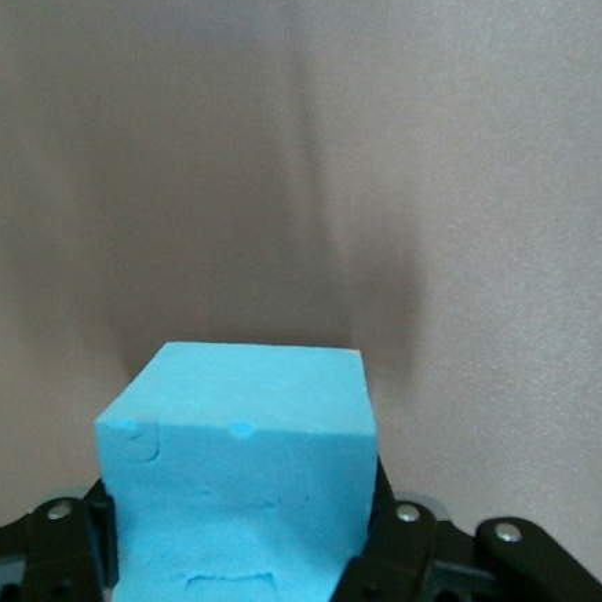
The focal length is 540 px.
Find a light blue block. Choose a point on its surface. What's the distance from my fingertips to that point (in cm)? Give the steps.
Where the fingertips would meet: pixel (253, 479), depth ~ 16.4 cm
Light blue block: pixel (237, 449), depth ~ 11.3 cm
Ahead = object depth - fingertip depth = 11.3 - 16.4 = -5.1 cm
Right of the fingertips ~ 0.0 cm
Down from the fingertips ~ -2.6 cm
Distance = sqrt(ahead**2 + right**2 + down**2) = sqrt((-5.1)**2 + 0.0**2 + (-2.6)**2) = 5.7 cm
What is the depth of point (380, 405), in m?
0.173
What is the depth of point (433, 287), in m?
0.163
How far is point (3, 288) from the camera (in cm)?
18.8
